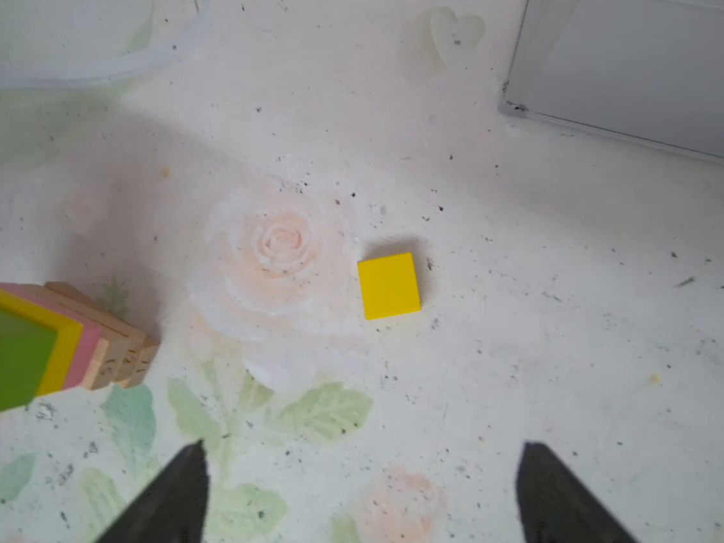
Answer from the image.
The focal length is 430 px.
* **the yellow cube located at x=389, y=277 grasp width:** 0.030 m
* **camera range to the pink slab located at x=85, y=352:** 0.208 m
* **direct distance the pink slab located at x=85, y=352–the yellow cube located at x=389, y=277:** 0.153 m
